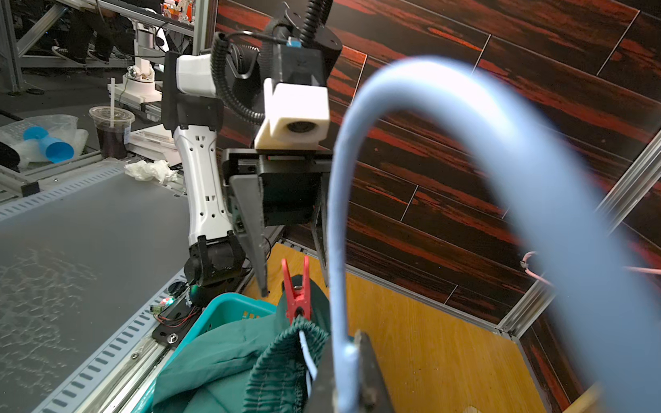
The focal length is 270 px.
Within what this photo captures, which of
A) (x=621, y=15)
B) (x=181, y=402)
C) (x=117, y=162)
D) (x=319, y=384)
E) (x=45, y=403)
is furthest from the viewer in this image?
(x=117, y=162)

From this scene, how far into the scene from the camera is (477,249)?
73.3 centimetres

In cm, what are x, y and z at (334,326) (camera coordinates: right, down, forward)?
(0.1, 3.1, 7.7)

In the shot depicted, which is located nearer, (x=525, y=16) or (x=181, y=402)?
(x=181, y=402)

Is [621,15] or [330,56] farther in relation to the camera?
[621,15]

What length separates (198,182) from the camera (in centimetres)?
47.8

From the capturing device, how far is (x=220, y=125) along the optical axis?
1.687 ft

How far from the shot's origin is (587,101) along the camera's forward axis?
1.773 feet

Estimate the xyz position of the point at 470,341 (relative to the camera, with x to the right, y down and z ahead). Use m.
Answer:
(0.359, 0.320, 0.692)

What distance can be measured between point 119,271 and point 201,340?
366 millimetres

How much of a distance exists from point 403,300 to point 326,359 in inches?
27.98

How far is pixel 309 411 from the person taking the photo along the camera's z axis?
0.07m

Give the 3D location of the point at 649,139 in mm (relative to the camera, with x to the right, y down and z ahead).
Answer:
(678, -133, 544)

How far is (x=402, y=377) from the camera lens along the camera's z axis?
21.92 inches

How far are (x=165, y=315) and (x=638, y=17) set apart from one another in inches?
39.52

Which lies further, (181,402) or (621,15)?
(621,15)

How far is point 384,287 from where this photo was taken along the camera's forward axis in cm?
75.1

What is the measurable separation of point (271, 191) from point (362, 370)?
6.96 inches

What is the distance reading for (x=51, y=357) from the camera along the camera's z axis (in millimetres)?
415

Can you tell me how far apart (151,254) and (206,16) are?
512 millimetres

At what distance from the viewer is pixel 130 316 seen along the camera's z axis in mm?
492

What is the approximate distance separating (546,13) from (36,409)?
3.270 feet

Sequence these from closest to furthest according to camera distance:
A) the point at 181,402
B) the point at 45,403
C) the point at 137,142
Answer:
the point at 181,402 < the point at 45,403 < the point at 137,142
